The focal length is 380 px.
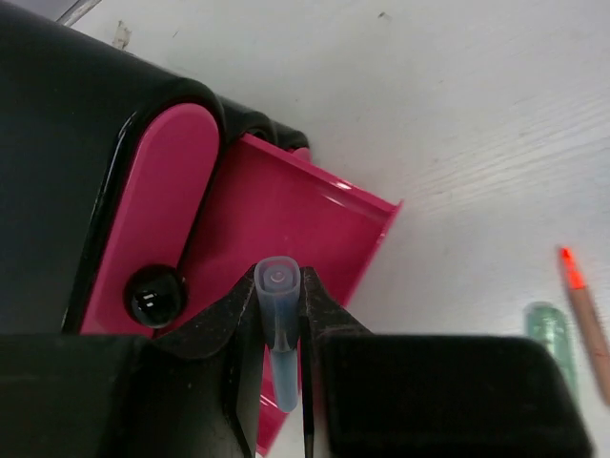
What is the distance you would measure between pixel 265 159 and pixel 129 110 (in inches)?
3.53

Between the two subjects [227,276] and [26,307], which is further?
[227,276]

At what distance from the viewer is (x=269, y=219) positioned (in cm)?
24.0

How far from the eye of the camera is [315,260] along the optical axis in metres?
0.232

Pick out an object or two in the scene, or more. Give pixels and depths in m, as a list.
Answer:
- black round knob (155,296): 0.172 m
- open pink drawer (286,215): 0.235 m
- pale blue pen (277,310): 0.123 m

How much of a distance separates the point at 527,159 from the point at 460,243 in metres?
0.070

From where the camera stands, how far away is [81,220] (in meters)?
0.151

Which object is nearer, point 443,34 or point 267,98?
point 443,34

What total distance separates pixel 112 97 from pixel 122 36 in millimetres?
294

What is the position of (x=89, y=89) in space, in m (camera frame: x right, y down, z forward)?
(-0.085, -0.058, 0.151)

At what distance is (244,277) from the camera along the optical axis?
13.0cm

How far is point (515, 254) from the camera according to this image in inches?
9.93

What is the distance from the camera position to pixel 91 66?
15.6 centimetres

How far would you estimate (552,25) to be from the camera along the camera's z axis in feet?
0.779

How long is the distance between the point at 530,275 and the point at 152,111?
0.249 metres

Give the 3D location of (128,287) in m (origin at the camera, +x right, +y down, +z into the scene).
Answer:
(-0.079, 0.026, 0.174)

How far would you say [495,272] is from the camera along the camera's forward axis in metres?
0.258

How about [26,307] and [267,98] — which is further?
[267,98]
